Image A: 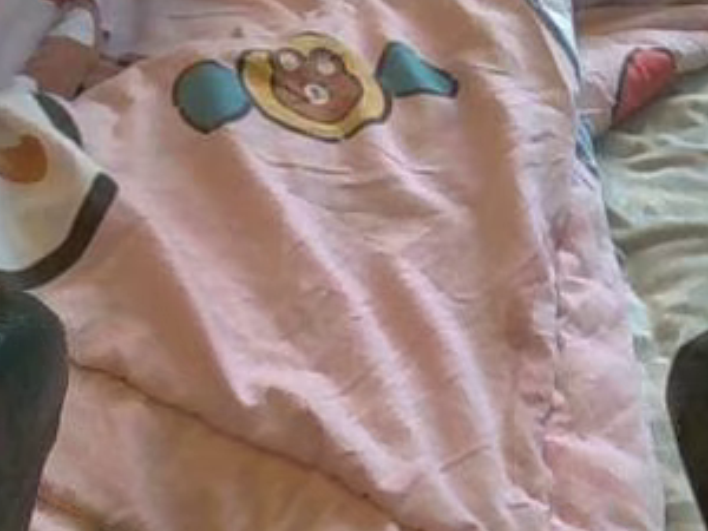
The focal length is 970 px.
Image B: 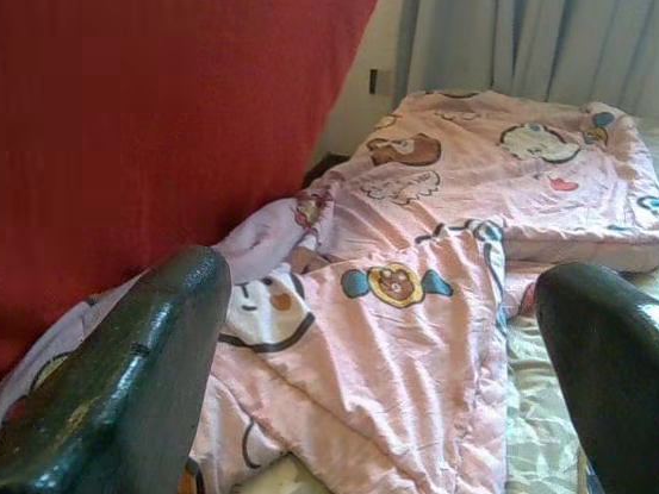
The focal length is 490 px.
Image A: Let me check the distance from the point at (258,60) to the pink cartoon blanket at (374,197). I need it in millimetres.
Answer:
94 mm
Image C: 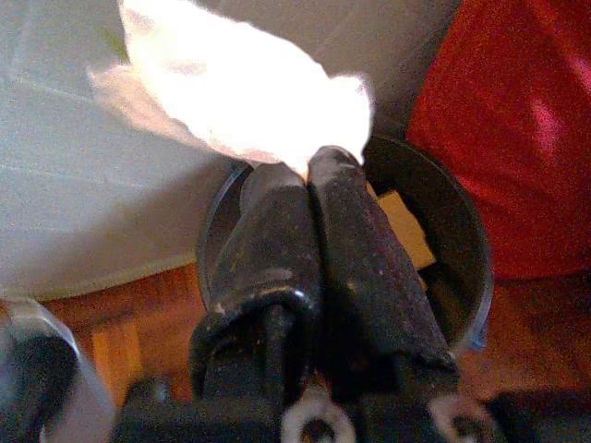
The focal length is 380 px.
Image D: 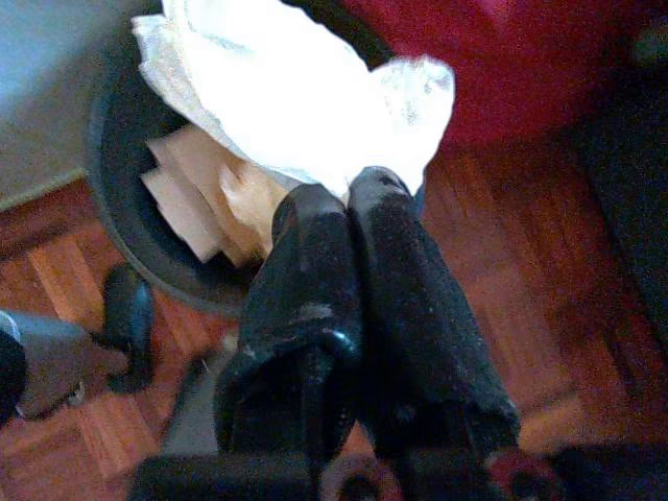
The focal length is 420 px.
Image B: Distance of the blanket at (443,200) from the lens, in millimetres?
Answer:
841 mm
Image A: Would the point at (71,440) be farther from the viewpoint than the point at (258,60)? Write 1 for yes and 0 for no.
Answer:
0
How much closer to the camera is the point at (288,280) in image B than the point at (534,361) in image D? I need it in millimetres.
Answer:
101 mm
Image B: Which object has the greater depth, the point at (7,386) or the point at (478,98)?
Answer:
The point at (478,98)
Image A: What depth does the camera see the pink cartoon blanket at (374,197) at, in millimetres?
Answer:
416 mm
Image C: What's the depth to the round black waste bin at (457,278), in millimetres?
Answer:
365 mm
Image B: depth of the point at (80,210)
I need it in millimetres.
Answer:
442 mm
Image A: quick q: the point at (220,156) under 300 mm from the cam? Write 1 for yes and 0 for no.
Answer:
0
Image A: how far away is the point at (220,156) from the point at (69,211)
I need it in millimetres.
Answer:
73 mm
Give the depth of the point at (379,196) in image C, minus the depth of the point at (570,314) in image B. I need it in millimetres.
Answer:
353 mm
